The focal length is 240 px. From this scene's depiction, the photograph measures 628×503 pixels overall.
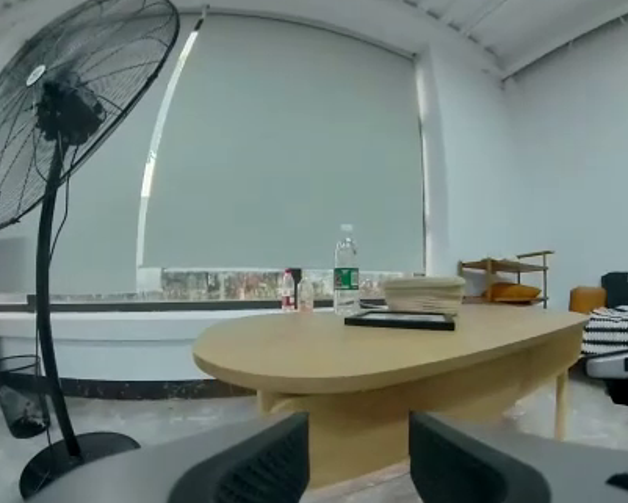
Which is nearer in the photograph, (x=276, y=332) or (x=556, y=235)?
(x=276, y=332)

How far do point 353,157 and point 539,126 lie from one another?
79.09 inches

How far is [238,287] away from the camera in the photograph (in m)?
1.439

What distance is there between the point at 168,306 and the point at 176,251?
33.4cm

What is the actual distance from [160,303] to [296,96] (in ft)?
5.210

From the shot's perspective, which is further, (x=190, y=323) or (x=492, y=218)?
(x=492, y=218)

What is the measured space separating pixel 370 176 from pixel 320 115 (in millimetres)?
552

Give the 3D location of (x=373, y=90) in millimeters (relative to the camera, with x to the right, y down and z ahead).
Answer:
(425, -1322, 1757)

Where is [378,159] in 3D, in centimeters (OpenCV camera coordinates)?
(44.4, -68.3, 167.1)

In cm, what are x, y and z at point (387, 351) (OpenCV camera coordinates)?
(8.7, 12.0, 25.9)

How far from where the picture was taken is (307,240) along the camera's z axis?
57.89 inches

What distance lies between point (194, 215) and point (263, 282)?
1.829 feet

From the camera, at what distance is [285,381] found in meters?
0.191

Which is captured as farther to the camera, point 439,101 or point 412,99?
point 412,99

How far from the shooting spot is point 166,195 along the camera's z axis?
4.334 ft

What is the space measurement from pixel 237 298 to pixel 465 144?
2035 mm

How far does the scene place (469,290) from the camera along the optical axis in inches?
56.63

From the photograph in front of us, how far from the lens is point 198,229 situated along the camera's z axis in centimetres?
133.6

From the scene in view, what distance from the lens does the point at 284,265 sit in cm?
141.8

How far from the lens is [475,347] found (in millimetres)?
243

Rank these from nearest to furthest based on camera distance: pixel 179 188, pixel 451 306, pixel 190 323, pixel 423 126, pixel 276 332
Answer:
pixel 276 332 → pixel 451 306 → pixel 190 323 → pixel 179 188 → pixel 423 126

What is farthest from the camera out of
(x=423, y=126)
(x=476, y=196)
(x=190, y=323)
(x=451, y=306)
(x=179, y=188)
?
(x=423, y=126)

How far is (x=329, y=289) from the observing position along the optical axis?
5.035 feet
